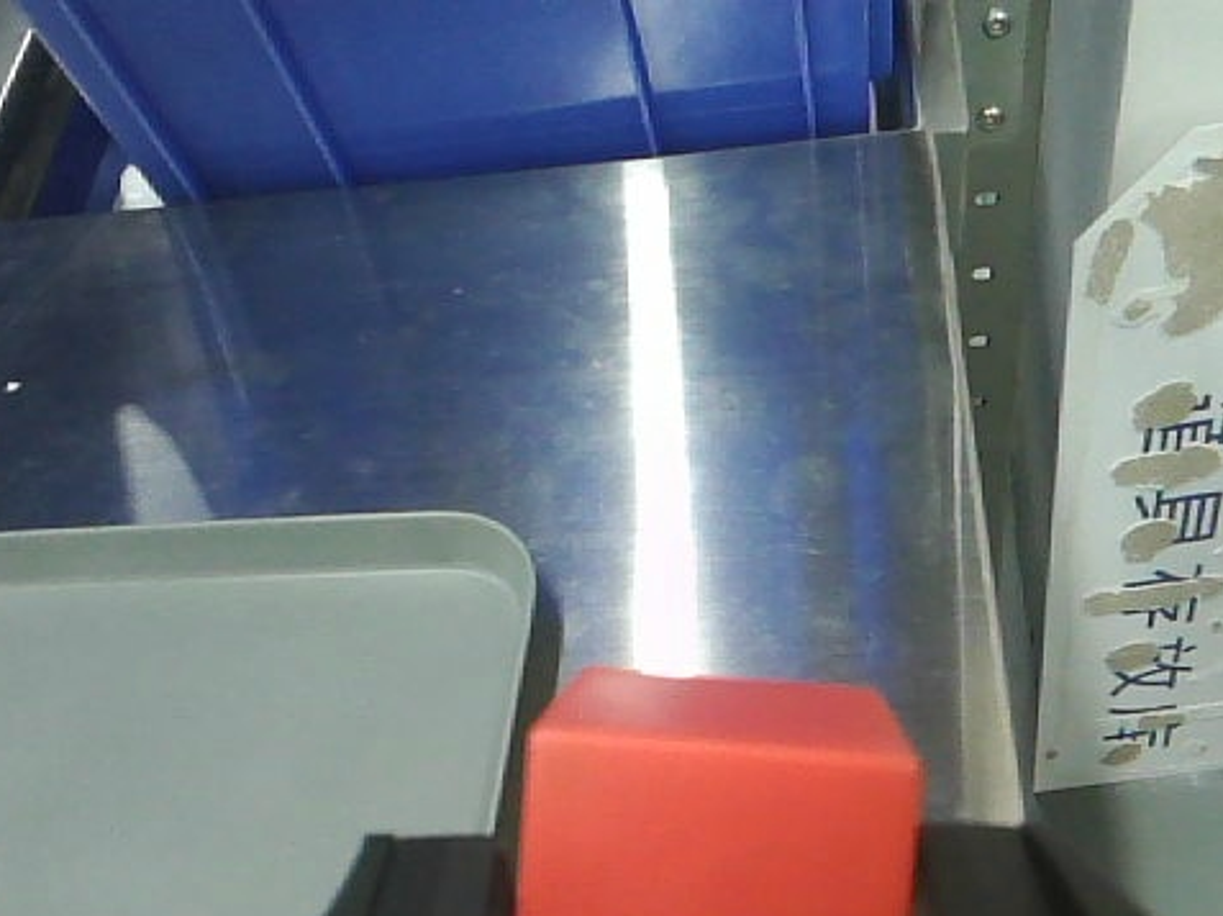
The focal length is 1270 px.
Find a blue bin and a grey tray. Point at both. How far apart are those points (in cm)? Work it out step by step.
Blue bin: pixel (234, 96), depth ≈ 52.0 cm
Grey tray: pixel (155, 729), depth ≈ 36.0 cm
Offset across the image ≈ 24.0 cm
Depth offset = 52.0 - 36.0 = 16.0 cm
Straight-line distance = sqrt(offset across the image^2 + depth offset^2) = sqrt(24.0^2 + 16.0^2) = 28.8 cm
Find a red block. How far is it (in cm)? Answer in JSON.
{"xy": [719, 827], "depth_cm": 10.1}
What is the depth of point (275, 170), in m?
0.552
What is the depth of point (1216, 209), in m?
0.742
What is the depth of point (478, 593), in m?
0.375
